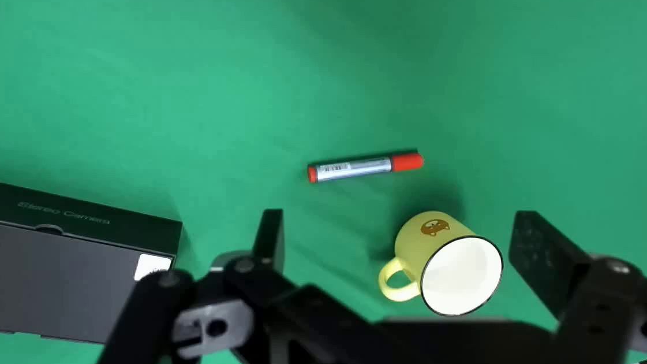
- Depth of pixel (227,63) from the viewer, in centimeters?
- I'd estimate 39.9 centimeters.
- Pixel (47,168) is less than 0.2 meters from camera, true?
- no
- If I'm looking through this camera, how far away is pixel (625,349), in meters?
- Looks like 0.081 meters.
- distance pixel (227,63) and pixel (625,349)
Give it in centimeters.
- About 37.9 centimeters apart.
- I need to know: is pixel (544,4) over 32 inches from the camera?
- no
